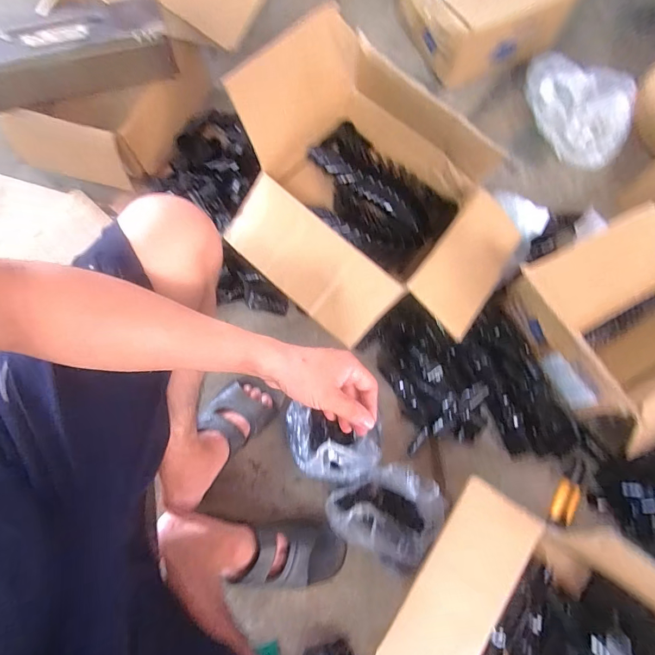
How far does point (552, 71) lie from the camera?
94.9 cm

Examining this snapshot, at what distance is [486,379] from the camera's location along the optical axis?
753 millimetres

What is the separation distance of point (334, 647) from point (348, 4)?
1619mm

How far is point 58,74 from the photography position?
717 mm

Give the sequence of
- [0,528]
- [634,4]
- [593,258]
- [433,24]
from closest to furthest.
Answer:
1. [0,528]
2. [593,258]
3. [433,24]
4. [634,4]

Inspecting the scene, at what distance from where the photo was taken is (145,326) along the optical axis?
14.43 inches

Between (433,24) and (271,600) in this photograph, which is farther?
(433,24)

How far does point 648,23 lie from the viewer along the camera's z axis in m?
1.13

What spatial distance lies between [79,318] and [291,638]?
25.03 inches

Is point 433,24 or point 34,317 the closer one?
point 34,317

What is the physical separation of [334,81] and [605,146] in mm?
615

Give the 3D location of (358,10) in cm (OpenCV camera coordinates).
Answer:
(8.8, -95.1, 119.0)

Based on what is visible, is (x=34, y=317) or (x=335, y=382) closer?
(x=34, y=317)

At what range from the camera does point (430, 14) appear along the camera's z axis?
0.95 metres

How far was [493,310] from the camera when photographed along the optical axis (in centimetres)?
79.0

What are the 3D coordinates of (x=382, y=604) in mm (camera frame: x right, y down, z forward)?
(95, 487, 662)

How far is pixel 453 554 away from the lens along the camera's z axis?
22.09 inches

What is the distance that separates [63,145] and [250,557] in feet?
2.94

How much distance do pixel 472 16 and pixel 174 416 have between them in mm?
1102

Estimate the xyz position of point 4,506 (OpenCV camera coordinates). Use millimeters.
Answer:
(-284, 157, 317)

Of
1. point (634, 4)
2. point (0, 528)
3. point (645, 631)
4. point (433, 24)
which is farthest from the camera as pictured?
point (634, 4)

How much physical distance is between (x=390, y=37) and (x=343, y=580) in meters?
1.27

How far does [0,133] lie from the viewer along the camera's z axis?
844 millimetres
